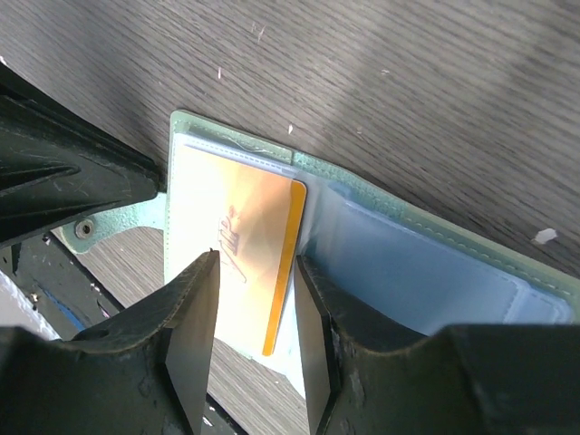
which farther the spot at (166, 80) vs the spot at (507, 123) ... the spot at (166, 80)
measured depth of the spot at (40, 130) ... 13 cm
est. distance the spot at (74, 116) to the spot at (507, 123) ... 15 cm
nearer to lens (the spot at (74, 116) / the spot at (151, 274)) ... the spot at (74, 116)
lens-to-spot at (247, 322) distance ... 17 cm
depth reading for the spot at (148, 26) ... 15 cm
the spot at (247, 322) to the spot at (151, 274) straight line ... 7 cm
